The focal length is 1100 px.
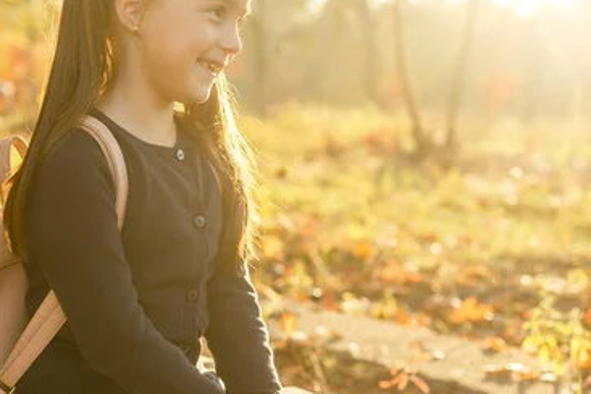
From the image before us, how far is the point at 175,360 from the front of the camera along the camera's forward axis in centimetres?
202

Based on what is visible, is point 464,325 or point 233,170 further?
point 464,325

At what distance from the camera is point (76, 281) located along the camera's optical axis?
201cm

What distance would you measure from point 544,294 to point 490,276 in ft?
2.87

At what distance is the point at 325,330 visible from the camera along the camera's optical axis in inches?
175

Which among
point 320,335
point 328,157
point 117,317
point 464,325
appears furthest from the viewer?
point 328,157

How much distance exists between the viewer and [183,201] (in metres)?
2.24

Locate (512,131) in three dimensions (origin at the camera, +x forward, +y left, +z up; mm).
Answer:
(19730, -3833, 1157)

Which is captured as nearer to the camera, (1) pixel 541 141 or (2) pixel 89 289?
(2) pixel 89 289

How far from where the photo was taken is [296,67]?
43120mm

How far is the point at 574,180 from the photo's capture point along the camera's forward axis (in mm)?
11671

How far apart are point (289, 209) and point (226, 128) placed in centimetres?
641

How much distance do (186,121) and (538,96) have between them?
29.5 m

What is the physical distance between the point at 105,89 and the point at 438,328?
3287mm

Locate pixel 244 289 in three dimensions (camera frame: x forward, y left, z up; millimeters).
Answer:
(2456, 114, -207)

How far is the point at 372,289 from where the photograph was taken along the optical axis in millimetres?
6085

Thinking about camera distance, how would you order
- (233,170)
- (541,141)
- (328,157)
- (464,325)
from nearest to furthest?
(233,170) < (464,325) < (328,157) < (541,141)

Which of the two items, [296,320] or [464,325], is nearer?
[296,320]

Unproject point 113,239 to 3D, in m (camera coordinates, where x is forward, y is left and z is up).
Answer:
(2.03, 0.34, -0.08)

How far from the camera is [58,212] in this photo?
2.03 meters

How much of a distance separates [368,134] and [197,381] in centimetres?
1220

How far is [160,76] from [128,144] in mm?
159

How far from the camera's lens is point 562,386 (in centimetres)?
377
